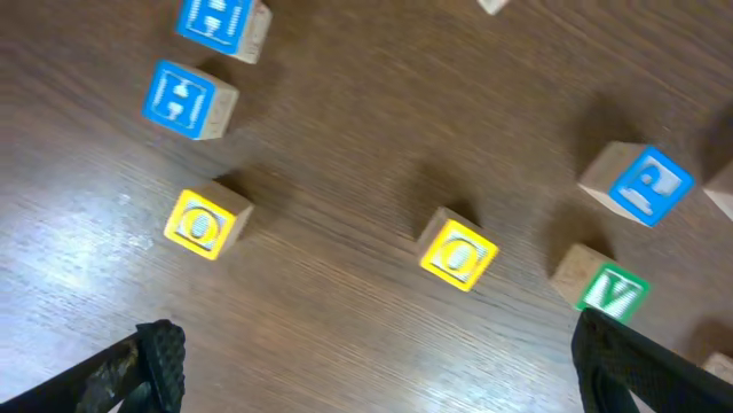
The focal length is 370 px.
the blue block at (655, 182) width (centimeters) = 3
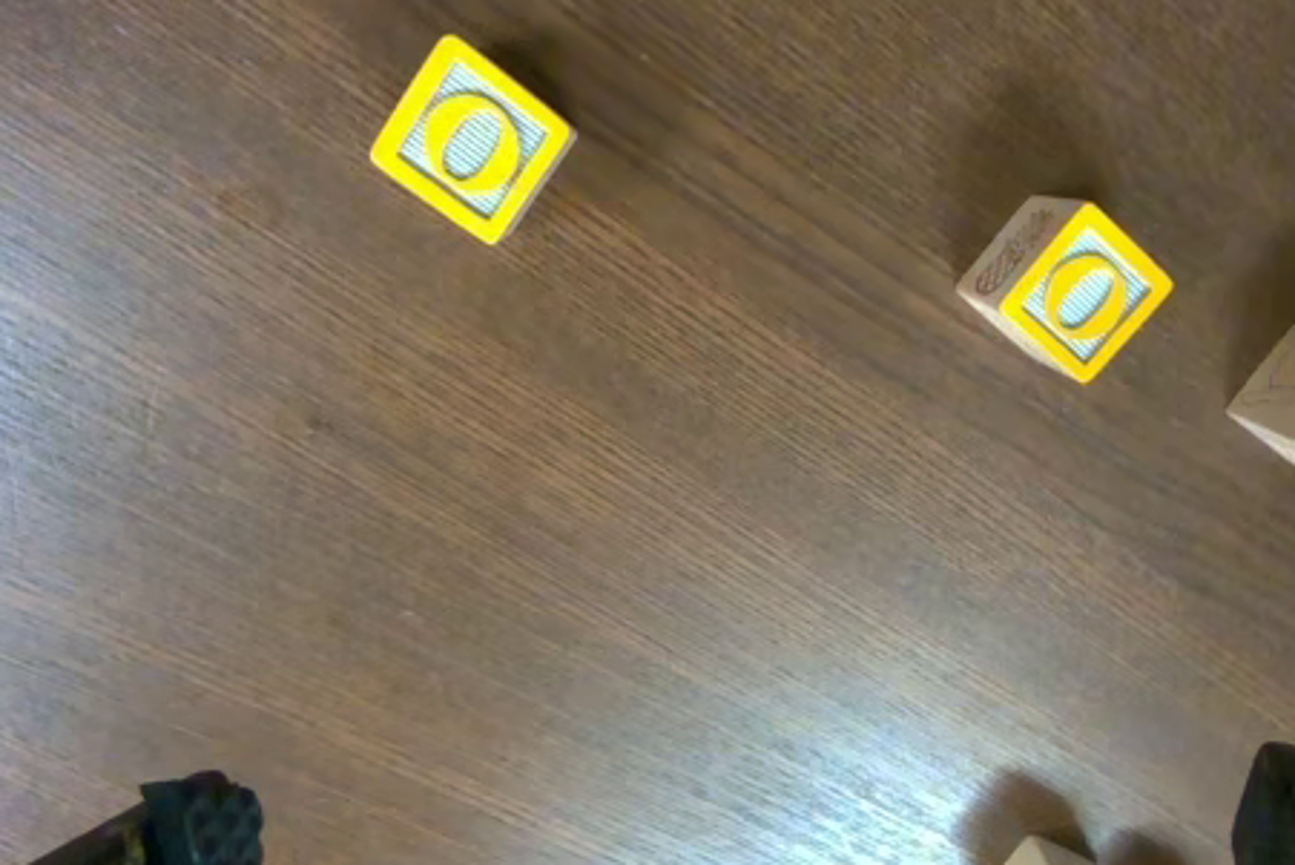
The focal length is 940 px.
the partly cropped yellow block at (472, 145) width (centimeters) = 3
